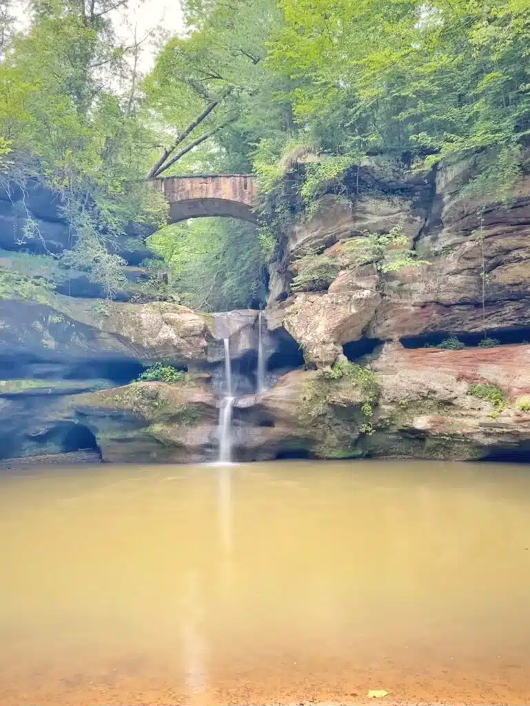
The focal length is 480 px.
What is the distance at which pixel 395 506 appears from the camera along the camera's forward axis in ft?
22.4

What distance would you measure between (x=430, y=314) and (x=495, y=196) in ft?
10.3

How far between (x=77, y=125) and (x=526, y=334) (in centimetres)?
1262

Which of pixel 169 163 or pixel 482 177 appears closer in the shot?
pixel 482 177

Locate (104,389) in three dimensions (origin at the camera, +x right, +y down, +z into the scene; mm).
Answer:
(-4052, 930, 12172)

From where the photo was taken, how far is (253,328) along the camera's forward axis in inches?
562

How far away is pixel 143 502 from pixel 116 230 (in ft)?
32.2

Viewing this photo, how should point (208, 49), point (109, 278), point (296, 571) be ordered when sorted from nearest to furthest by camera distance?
point (296, 571) < point (109, 278) < point (208, 49)

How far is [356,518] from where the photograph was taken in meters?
6.29

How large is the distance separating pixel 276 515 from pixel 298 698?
3.98 m

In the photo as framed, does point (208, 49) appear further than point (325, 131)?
Yes

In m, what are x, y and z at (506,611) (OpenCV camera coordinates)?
(1.80, 1.93, 3.61)

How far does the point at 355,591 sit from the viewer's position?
4.07m

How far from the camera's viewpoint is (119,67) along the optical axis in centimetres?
1495

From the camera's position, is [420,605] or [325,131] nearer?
[420,605]

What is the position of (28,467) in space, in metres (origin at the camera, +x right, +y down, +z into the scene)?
(-5.54, 2.69, 11.31)

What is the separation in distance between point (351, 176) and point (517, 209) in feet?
14.5

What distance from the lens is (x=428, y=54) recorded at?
480 inches

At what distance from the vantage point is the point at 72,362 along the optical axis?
43.9ft

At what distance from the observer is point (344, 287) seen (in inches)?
480

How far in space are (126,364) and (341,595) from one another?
36.5 ft

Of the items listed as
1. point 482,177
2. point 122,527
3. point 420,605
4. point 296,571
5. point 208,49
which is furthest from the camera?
point 208,49

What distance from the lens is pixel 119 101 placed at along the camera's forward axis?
14.8 m
